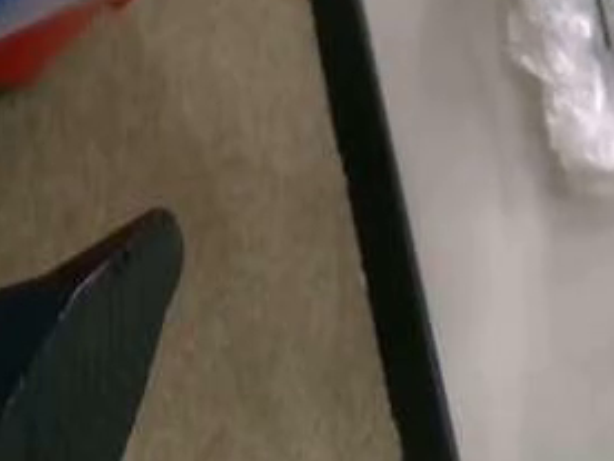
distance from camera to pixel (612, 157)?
422 millimeters
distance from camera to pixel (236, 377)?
473 millimeters
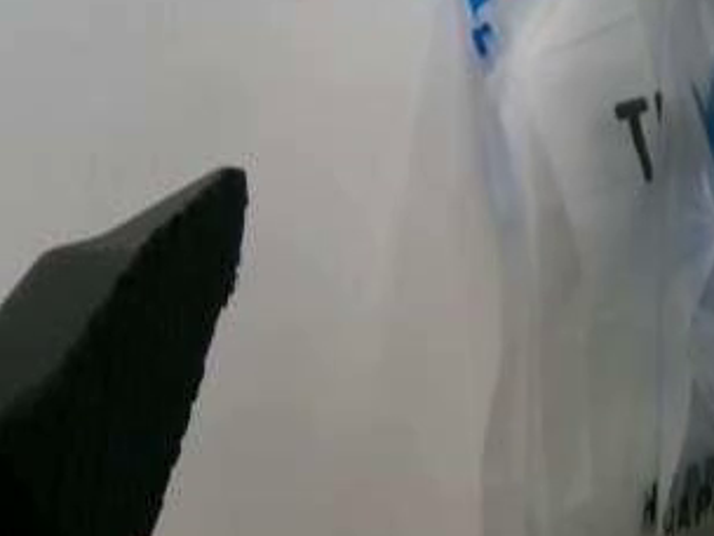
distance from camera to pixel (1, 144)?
389 millimeters
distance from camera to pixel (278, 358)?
413 millimeters
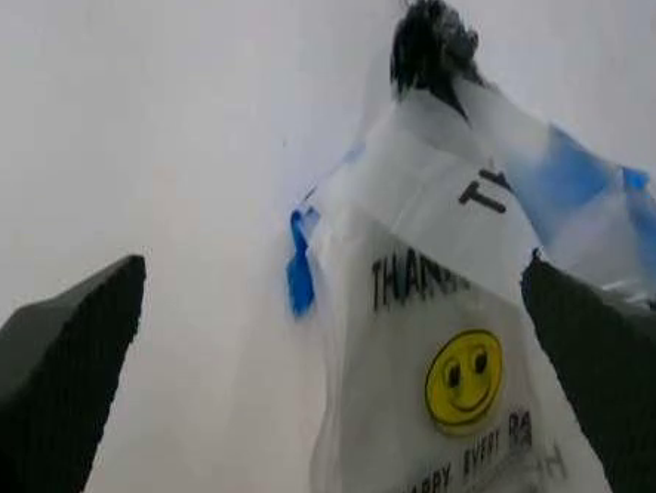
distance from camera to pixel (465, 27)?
484 millimeters
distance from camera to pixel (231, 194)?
418 millimeters
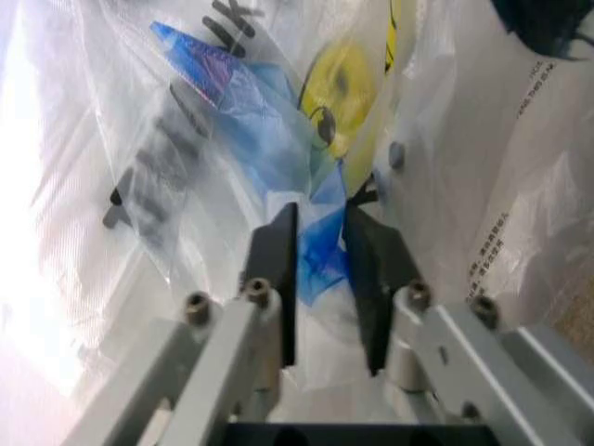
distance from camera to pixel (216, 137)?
182 millimeters
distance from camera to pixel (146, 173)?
170 millimeters
